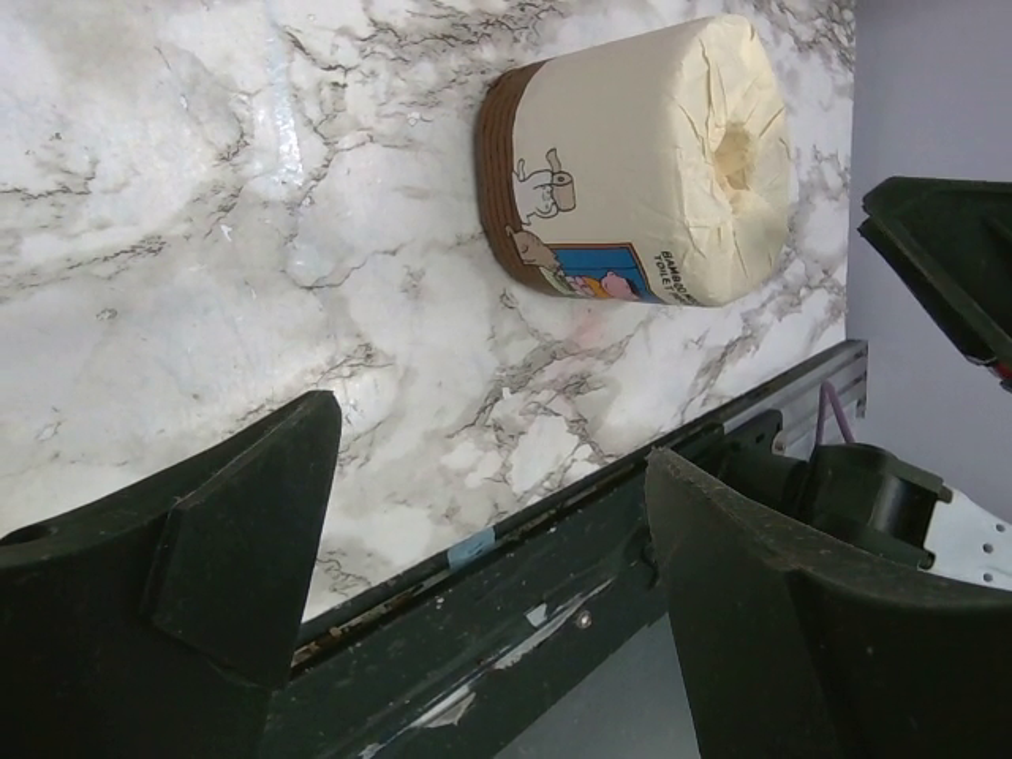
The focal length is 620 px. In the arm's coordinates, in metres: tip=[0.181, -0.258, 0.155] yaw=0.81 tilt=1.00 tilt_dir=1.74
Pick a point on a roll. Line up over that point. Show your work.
Roll: pixel (634, 157)
Where the gripper would land: (258, 400)
Error right in the image ≈ 0.112 m
Error up in the image ≈ 0.094 m
Image right, in the arm's axes = (cos(yaw), sin(yaw)) = (cos(0.81), sin(0.81)) = (0.689, 0.724)
Image up, in the arm's axes = (-sin(yaw), cos(yaw)) = (-0.724, 0.689)
Move = error right * image right + error up * image up = 0.112 * (0.689, 0.724) + 0.094 * (-0.724, 0.689) = (0.009, 0.146) m
Goal = tip + move = (0.181, -0.258) + (0.009, 0.146) = (0.190, -0.112) m
Distance to move = sqrt(0.009^2 + 0.146^2) = 0.146 m
Lined up before the move (within 0.02 m)? 0.146 >= 0.02, so no
